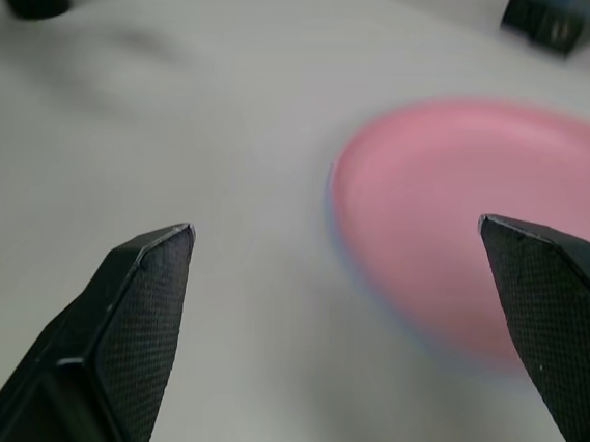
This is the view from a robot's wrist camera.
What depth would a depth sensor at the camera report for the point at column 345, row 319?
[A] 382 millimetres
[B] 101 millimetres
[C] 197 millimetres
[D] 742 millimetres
C
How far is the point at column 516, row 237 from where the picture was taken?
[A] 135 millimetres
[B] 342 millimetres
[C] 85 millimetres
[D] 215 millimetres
C
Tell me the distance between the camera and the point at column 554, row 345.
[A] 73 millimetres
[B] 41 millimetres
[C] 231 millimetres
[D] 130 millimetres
A
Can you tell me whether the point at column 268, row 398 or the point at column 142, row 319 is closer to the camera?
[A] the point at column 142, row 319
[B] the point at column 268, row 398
A
